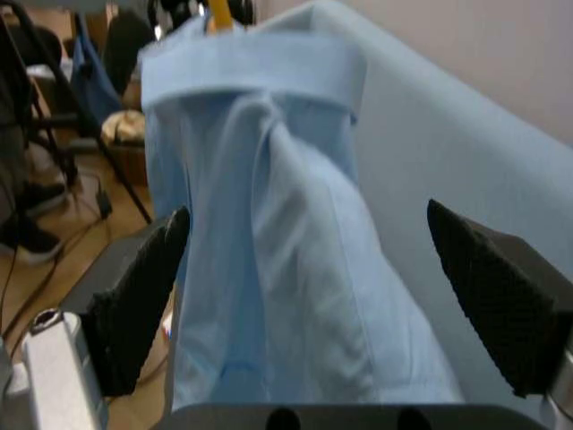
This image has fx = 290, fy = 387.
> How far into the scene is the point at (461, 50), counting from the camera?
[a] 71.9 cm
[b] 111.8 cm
[a]
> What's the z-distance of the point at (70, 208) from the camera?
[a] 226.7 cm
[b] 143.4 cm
[b]
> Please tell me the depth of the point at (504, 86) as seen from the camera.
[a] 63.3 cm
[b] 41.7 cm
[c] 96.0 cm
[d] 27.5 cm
[a]
